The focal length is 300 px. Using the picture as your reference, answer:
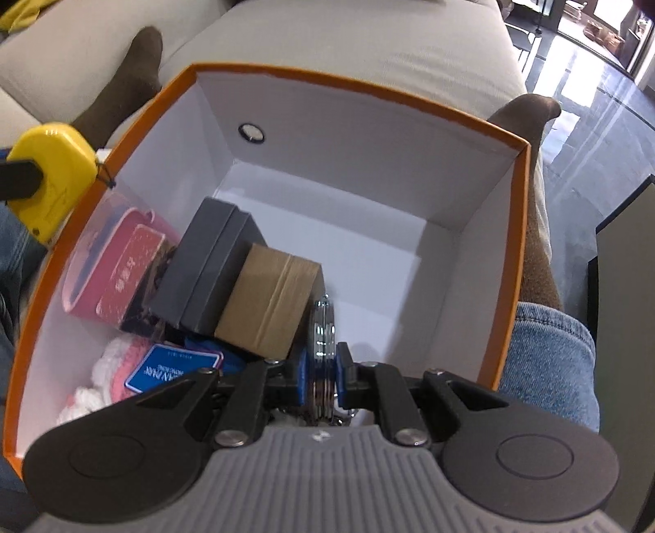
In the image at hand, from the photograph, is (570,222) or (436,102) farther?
(570,222)

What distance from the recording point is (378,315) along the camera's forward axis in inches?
8.61

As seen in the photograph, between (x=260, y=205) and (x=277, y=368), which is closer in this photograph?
(x=277, y=368)

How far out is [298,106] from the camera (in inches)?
7.04

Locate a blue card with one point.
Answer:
[172,370]

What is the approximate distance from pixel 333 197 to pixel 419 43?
1.074 ft

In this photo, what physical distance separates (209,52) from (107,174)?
41.5cm

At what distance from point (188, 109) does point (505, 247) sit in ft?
0.739

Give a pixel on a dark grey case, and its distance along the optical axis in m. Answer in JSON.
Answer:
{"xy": [208, 263], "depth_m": 0.164}

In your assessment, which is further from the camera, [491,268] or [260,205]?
[260,205]

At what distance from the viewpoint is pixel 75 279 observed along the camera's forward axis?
139mm

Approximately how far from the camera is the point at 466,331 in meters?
0.157

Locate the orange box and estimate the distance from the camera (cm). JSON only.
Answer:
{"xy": [507, 295], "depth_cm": 12.4}

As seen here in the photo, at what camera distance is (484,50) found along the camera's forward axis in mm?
343

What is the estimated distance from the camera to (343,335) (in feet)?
0.712

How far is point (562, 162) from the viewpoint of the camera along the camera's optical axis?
2.516ft

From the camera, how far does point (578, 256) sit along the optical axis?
641mm

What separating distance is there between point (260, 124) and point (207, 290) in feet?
0.446

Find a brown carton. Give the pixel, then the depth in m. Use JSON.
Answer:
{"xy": [271, 299], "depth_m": 0.172}

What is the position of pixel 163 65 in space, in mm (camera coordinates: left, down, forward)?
(300, -401, 417)

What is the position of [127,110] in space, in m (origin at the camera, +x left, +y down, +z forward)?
(0.300, -0.258, 0.349)

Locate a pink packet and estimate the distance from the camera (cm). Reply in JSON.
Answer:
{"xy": [123, 263], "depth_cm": 15.3}
